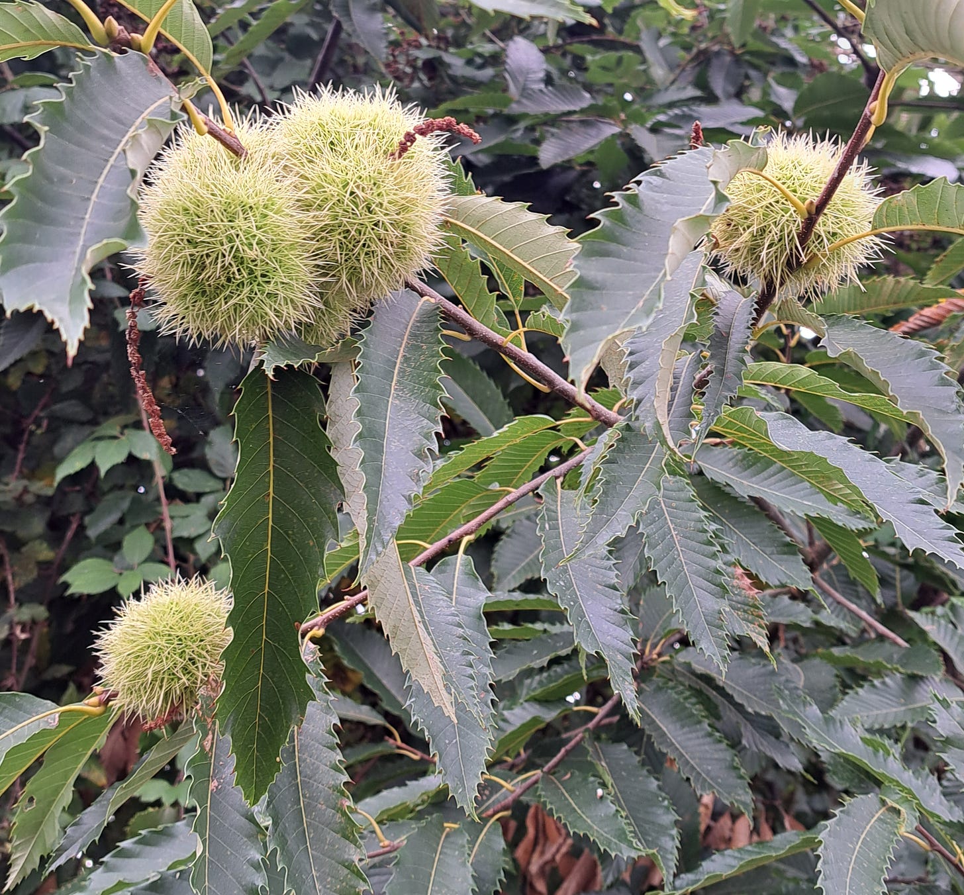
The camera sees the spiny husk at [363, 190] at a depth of 40.6 centimeters.
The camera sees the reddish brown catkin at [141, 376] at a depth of 38.6 centimeters.
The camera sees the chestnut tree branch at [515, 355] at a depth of 47.7 centimeters.
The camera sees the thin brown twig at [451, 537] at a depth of 51.1 centimeters.
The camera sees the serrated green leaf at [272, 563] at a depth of 40.6 centimeters.
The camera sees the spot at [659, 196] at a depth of 35.3 centimeters.
